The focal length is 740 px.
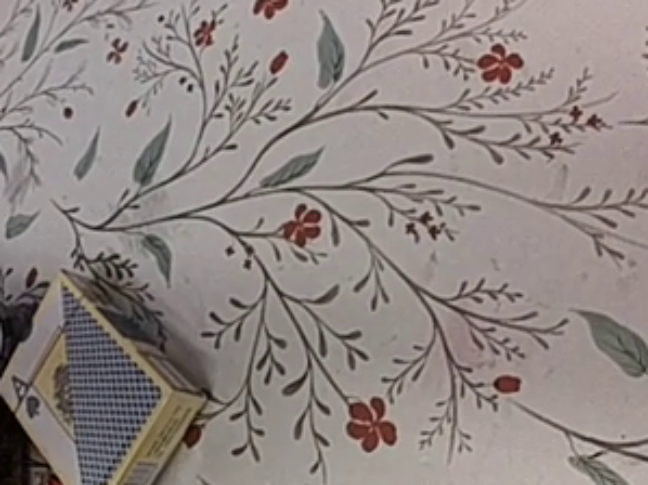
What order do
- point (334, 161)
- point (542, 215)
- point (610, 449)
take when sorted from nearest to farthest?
1. point (610, 449)
2. point (542, 215)
3. point (334, 161)

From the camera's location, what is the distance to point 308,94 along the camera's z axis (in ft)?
0.88

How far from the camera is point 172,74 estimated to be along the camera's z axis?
0.31 meters

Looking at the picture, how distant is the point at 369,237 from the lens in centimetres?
24.5

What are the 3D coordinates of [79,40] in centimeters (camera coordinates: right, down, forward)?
(-12.6, -10.5, 35.8)

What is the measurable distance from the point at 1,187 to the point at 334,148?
21.5cm

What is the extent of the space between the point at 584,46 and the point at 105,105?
22.1cm

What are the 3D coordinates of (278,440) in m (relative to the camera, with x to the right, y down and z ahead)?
(-0.016, 0.069, 0.252)

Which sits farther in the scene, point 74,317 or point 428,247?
point 74,317

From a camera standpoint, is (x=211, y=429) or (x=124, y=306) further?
(x=124, y=306)

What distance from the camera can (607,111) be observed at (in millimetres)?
206

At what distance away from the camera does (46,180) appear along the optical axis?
1.154 feet

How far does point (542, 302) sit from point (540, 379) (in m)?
0.02

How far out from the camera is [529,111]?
0.22 metres

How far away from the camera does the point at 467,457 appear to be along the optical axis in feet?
0.70

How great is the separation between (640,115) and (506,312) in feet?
0.23

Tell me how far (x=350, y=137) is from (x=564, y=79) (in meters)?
0.08

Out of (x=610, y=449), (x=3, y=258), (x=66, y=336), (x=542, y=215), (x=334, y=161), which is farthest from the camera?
(x=3, y=258)

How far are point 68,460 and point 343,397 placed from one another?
0.12 m

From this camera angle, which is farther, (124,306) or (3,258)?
(3,258)

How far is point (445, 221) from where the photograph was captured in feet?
0.76

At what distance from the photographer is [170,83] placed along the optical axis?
0.31m

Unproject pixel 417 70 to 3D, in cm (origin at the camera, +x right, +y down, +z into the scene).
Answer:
(3.2, -5.8, 24.5)
